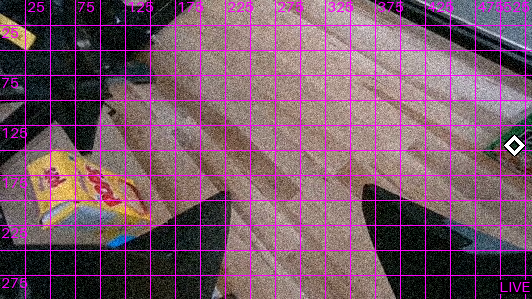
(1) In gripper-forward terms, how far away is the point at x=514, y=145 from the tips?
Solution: 185 mm
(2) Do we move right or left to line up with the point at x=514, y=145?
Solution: right
